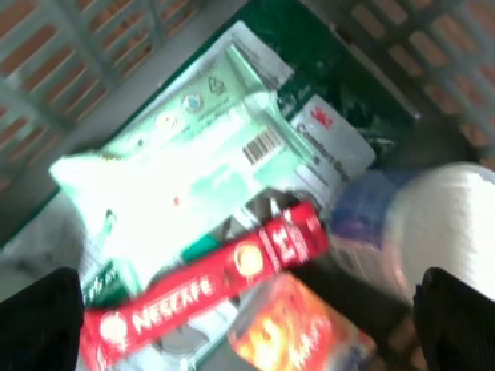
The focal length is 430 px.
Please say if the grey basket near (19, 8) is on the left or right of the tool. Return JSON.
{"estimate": "left"}
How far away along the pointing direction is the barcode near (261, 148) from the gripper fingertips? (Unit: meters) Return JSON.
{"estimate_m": 0.161}
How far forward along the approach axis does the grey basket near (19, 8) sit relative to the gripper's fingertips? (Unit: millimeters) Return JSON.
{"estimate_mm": 63}
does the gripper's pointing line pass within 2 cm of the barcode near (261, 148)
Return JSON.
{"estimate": false}
